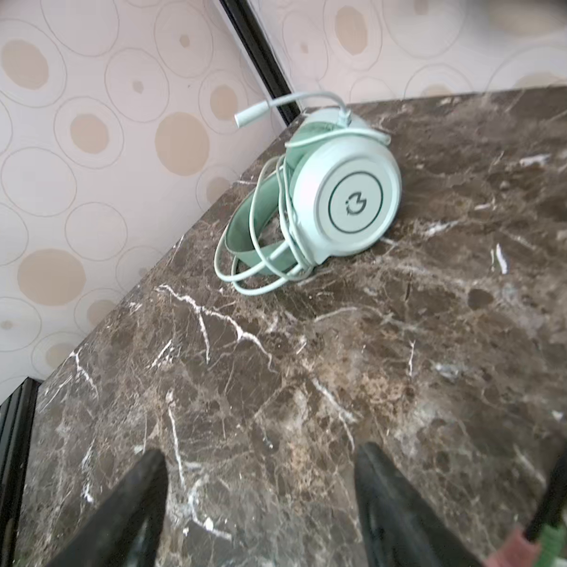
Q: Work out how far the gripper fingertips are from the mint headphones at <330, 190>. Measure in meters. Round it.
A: About 0.22 m straight-line.
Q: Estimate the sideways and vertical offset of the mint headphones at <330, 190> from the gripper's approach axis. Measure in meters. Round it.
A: Move the gripper 0.06 m to the right and 0.03 m up.
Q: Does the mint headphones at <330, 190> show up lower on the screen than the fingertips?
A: No.
